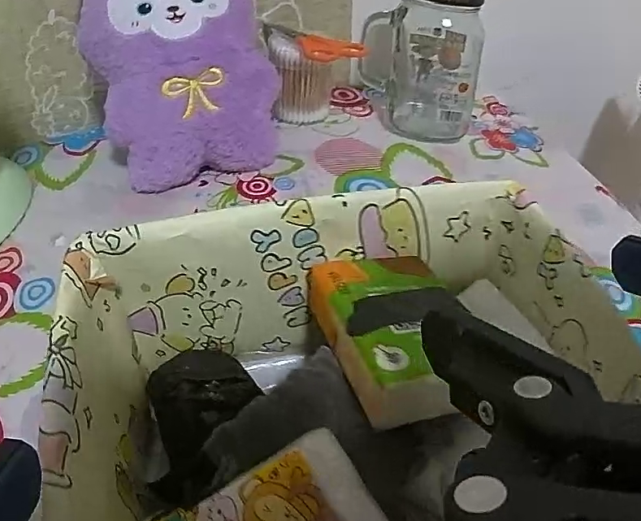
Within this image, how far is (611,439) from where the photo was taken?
6.4cm

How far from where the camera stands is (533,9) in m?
0.53

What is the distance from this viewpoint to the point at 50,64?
38.7 centimetres

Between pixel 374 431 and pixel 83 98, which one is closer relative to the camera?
pixel 374 431

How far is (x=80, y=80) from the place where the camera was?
41.0cm

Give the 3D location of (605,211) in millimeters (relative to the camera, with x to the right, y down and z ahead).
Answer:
(248, -46, 380)

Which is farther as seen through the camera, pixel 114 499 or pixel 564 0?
pixel 564 0

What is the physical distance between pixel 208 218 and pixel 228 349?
0.07m

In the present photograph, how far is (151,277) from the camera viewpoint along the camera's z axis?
18.8 centimetres

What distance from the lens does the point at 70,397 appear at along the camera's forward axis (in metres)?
0.13

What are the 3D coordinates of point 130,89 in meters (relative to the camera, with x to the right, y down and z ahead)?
(-0.132, -0.125, 0.326)

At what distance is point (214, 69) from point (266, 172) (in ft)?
0.30

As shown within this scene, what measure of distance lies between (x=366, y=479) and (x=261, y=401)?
0.138ft

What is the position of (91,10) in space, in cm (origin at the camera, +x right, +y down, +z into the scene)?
(-16.5, -19.5, 31.7)

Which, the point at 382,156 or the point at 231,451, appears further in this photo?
the point at 382,156

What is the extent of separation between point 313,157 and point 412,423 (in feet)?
0.92

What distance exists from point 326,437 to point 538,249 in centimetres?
12.5

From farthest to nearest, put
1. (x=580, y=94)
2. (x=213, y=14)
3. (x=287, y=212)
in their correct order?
1. (x=580, y=94)
2. (x=213, y=14)
3. (x=287, y=212)

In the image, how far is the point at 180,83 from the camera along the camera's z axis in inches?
12.92

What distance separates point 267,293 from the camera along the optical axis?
20.8cm

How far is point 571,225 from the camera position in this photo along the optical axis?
14.14 inches

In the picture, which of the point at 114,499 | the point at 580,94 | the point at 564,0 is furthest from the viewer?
the point at 580,94

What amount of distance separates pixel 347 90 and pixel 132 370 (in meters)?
0.40
